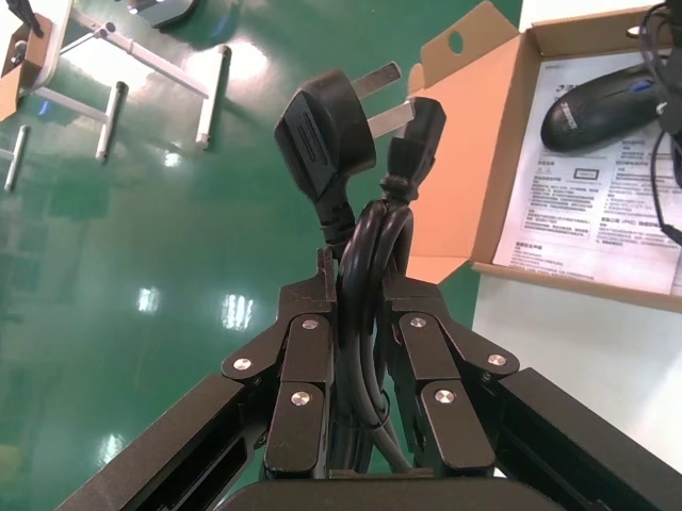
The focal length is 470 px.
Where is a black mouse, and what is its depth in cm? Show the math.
Pixel: (607, 106)
Opposite edges: (588, 82), (609, 140)
Size in pixels = sqrt((609 - 588)^2 + (140 - 82)^2) = 62 px
Real size: about 5.8 cm
Distance = focal length * real size / size in pixels = 470 * 5.8 / 62 = 44.0 cm
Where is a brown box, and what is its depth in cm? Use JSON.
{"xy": [478, 80], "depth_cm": 51.6}
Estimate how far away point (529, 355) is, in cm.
46.1
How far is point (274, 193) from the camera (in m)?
1.751
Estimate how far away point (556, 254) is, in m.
0.459
